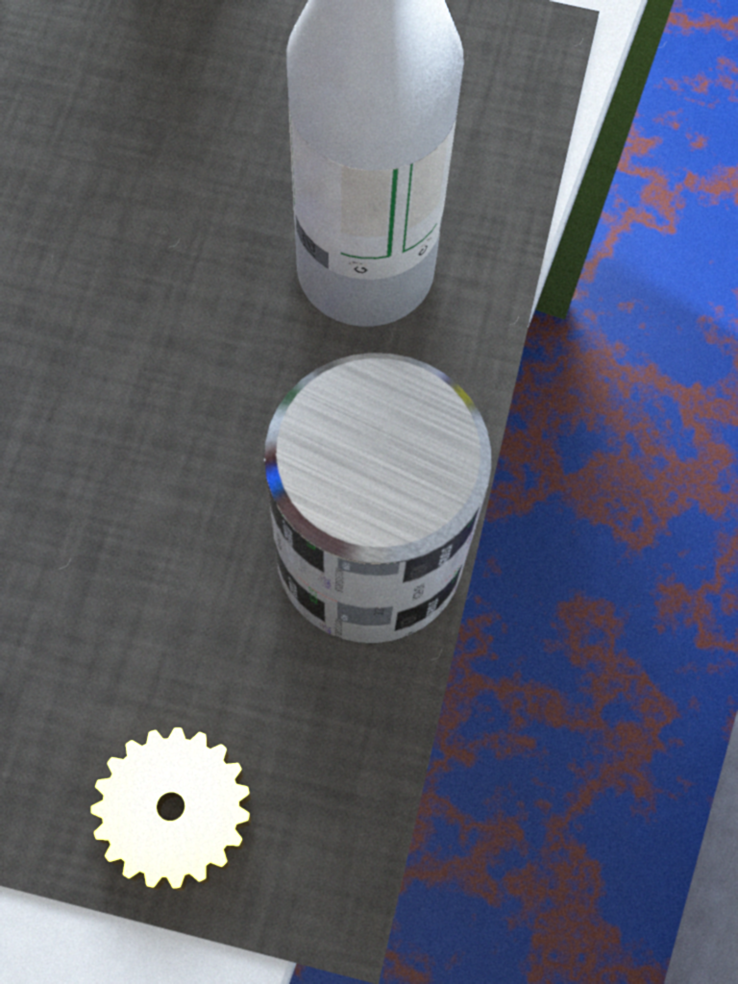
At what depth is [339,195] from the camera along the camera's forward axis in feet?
1.588

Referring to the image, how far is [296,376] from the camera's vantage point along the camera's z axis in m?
0.564

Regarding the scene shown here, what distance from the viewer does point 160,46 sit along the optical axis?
62.2 cm

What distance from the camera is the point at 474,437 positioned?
1.431ft

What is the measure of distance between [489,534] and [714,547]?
23.6 cm

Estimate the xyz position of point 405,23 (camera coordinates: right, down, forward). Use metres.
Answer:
(0.011, -0.145, 0.417)

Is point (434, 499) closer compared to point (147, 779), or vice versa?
point (434, 499)

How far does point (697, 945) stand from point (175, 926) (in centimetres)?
82.1

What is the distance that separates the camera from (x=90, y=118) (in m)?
0.607

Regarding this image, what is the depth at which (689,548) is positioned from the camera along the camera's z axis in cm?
140.7

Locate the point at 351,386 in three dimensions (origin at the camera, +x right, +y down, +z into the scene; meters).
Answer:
(-0.006, -0.035, 0.442)

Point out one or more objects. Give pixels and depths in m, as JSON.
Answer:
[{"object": "gear", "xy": [146, 798], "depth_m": 0.486}]

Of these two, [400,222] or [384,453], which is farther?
[400,222]

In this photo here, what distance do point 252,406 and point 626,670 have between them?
2.903ft

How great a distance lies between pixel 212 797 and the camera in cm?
48.7

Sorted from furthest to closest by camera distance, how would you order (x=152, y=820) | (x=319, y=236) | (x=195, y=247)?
(x=195, y=247) > (x=319, y=236) > (x=152, y=820)

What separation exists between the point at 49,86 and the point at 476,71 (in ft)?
0.642

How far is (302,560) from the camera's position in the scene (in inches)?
17.85
